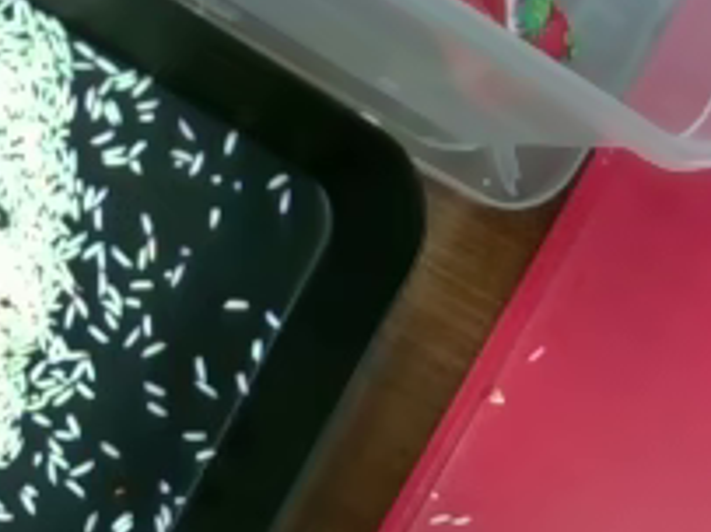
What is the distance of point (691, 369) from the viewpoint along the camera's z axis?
1.235 ft

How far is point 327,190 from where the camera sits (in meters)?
0.328

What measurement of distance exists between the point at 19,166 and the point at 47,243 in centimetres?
2.2

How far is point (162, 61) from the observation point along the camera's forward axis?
30.2 centimetres

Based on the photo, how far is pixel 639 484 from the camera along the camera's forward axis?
1.220 feet

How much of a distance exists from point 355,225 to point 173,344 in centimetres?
6.0

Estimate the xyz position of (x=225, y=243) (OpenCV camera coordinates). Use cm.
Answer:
(-3.7, -0.6, 31.9)

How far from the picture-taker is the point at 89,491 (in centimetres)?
30.7

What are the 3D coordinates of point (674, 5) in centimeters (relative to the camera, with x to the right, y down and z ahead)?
(8.4, -7.0, 33.7)

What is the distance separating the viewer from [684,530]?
378 mm

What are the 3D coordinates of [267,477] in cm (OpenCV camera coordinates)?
(-2.4, 5.7, 30.6)

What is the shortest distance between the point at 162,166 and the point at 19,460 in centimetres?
9.0

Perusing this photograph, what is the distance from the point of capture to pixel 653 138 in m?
0.244

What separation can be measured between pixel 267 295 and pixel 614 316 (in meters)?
0.111

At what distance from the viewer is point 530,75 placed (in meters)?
0.233

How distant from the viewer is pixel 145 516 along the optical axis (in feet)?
1.028

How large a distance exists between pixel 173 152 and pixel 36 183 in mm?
39
